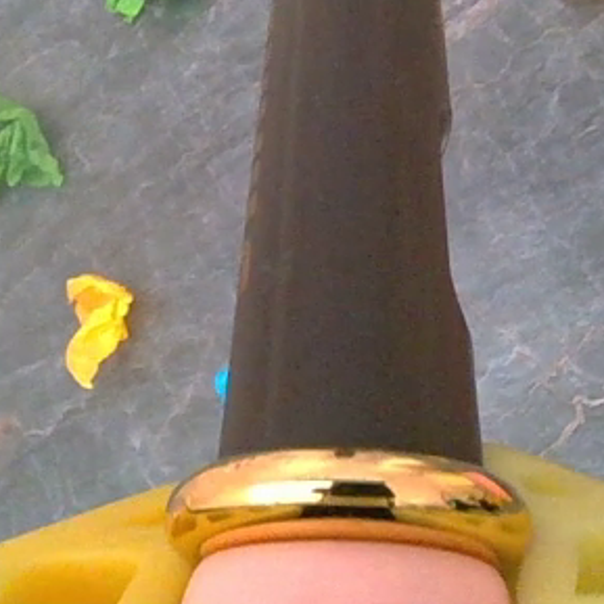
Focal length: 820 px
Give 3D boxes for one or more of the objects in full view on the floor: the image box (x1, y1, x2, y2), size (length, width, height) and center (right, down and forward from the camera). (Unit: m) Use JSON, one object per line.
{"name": "yellow crumpled paper", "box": [65, 274, 134, 389], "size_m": [0.048, 0.030, 0.020], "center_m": [-0.093, 0.013, 0.386]}

